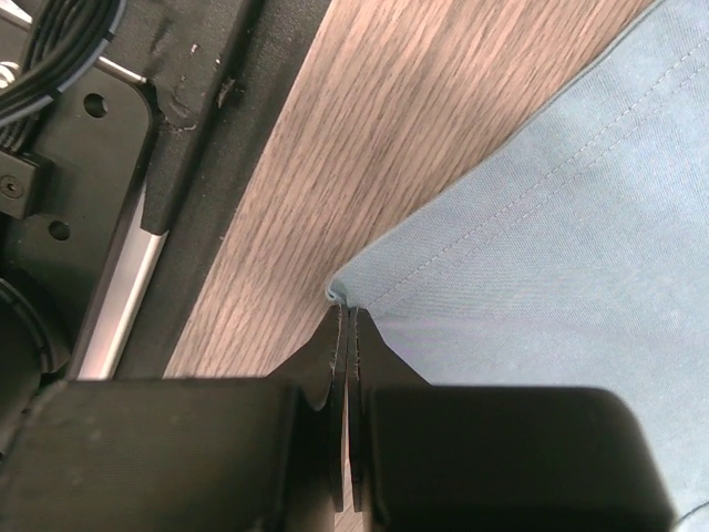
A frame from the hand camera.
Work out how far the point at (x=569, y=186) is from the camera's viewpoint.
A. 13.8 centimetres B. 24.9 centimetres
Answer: A. 13.8 centimetres
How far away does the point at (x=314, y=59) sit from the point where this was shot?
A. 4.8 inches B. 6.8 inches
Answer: A. 4.8 inches
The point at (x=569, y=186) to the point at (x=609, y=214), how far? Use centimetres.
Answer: 1.8 centimetres.
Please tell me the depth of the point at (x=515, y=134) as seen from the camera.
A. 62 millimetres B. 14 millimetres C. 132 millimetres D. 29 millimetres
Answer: C. 132 millimetres
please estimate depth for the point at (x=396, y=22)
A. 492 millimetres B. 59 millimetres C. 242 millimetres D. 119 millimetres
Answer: D. 119 millimetres
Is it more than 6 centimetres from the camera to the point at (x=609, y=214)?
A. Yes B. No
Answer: A. Yes
